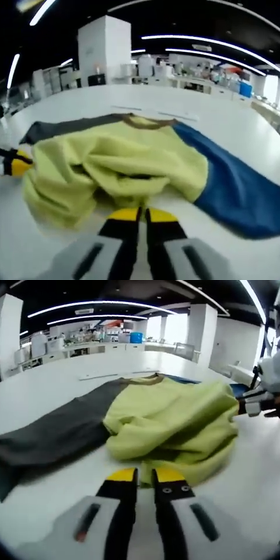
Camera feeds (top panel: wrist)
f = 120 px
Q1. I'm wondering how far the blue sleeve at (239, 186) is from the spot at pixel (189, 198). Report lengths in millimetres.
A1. approximately 85 mm

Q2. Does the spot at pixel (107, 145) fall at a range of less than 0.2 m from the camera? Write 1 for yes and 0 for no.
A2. 1

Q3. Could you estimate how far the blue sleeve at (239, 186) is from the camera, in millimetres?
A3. approximately 120 mm

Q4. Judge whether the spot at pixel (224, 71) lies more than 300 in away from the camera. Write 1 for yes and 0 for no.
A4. 0

